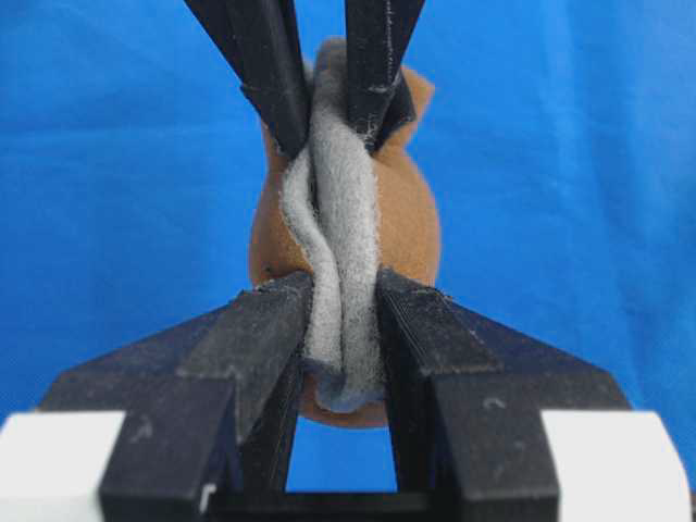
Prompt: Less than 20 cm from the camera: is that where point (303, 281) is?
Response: Yes.

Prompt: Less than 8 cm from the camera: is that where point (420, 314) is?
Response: No.

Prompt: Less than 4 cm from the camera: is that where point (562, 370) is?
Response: No.

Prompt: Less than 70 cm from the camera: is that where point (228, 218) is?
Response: Yes.

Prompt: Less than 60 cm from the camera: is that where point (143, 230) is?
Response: Yes.

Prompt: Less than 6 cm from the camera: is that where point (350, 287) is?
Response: No.

